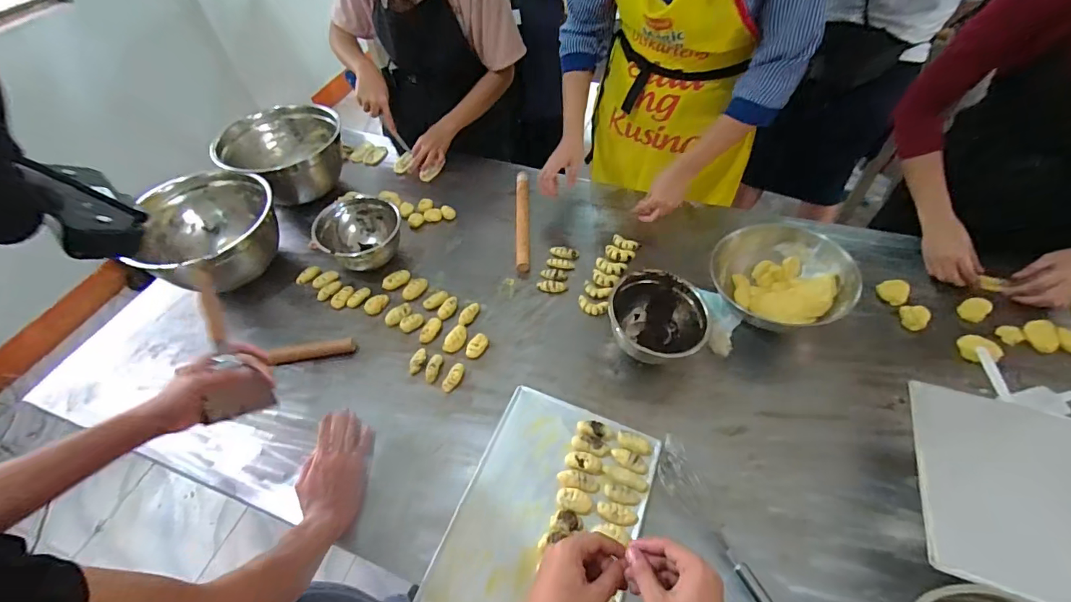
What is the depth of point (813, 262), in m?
0.80
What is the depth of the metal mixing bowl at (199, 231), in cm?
94.1
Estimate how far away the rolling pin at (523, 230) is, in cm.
106.7
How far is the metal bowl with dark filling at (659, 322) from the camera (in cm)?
82.3
